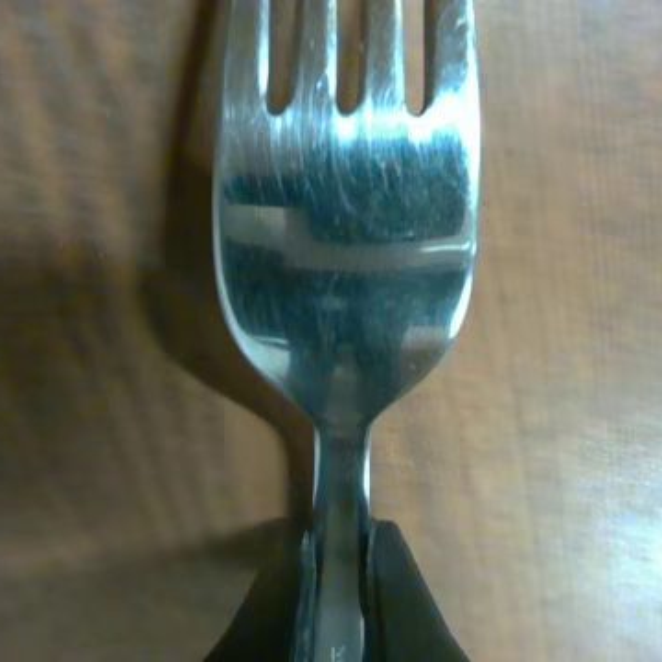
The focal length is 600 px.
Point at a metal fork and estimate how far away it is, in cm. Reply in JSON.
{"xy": [348, 186], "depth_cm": 7.2}
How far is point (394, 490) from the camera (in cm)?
9.5
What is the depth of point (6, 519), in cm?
8.8
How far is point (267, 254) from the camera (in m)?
0.07
